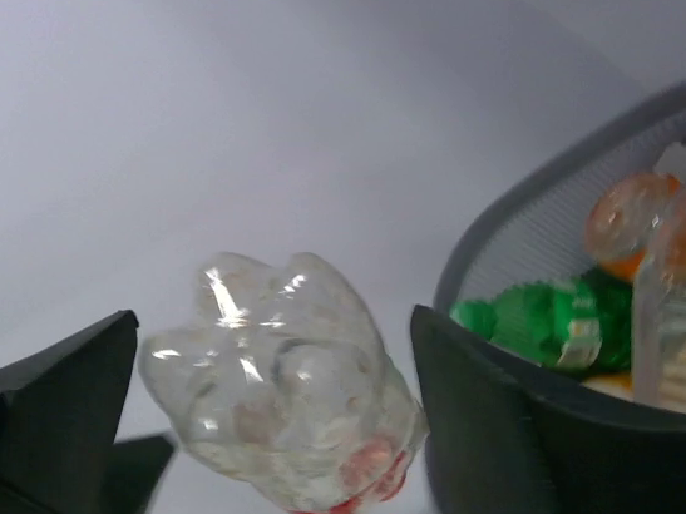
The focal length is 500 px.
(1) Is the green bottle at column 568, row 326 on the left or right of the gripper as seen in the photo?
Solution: right
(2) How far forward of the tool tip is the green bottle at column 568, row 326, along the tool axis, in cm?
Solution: 9.1
